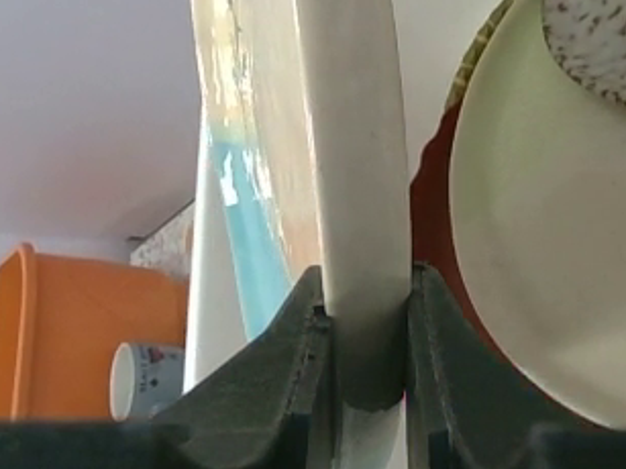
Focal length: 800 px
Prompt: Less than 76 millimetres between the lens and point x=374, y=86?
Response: No

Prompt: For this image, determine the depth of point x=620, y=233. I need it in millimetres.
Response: 250 millimetres

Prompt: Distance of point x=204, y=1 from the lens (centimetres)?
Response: 26.6 centimetres

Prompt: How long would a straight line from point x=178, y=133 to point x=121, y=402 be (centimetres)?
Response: 23.7 centimetres

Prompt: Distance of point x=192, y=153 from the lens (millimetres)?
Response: 766 millimetres

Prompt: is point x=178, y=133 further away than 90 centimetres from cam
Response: No

